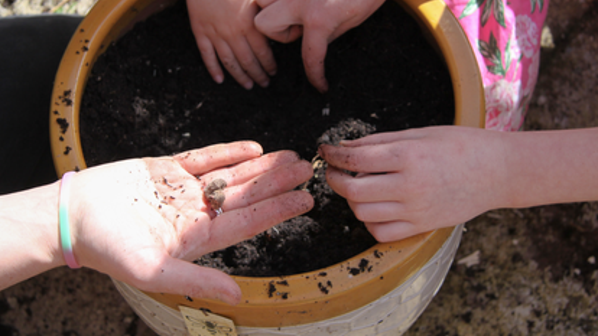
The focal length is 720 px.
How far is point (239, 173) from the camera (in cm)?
55.0
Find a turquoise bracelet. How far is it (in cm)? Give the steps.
Location: (65, 221)
Edge pixels: (64, 175), (68, 266)
Span in the image = √((68 − 64)² + (266 − 175)²) = 91 px
Physical span ≈ 6.2 cm
Distance = focal length × physical span ÷ span in the image = 720 × 6.2 ÷ 91 = 49.1 cm
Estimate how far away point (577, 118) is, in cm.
79.4
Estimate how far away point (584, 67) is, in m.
0.82
